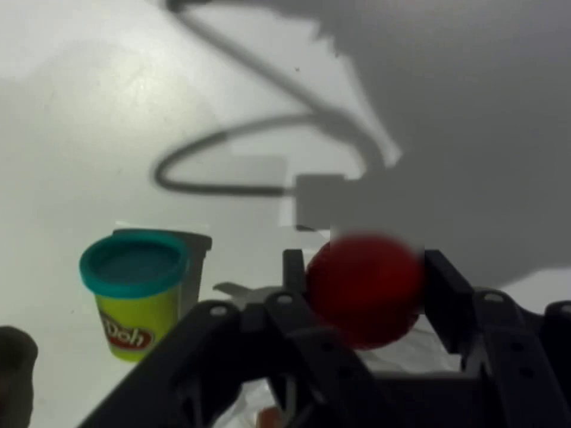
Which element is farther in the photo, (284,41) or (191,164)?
(191,164)

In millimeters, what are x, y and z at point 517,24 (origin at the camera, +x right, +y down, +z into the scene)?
(108, -89, 204)

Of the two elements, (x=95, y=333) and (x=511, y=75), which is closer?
(x=511, y=75)

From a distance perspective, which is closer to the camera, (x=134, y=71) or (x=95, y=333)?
(x=134, y=71)

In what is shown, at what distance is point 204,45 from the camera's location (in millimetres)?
203

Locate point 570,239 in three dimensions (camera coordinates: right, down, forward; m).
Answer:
(0.161, 0.014, 0.248)

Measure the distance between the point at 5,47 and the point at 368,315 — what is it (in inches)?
7.85

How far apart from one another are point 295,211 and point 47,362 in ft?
0.59

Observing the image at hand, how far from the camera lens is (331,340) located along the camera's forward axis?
0.10 metres

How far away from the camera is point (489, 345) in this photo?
0.10 metres

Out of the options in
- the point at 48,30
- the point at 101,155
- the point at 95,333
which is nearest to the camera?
the point at 48,30

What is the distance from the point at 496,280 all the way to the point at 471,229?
0.127 feet

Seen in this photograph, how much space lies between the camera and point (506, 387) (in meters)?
0.08

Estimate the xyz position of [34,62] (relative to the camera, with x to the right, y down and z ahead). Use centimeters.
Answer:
(-11.7, -7.1, 20.3)

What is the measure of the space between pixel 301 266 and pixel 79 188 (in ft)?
0.46

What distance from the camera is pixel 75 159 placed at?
221 millimetres

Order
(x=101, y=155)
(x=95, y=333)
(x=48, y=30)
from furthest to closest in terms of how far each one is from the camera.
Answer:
1. (x=95, y=333)
2. (x=101, y=155)
3. (x=48, y=30)

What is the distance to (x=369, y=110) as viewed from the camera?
217 mm

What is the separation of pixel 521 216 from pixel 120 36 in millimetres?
226

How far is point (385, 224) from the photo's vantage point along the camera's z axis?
0.24 meters

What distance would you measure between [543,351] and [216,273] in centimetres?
18.0

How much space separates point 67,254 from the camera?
24.0cm

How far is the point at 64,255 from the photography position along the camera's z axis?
0.789 ft
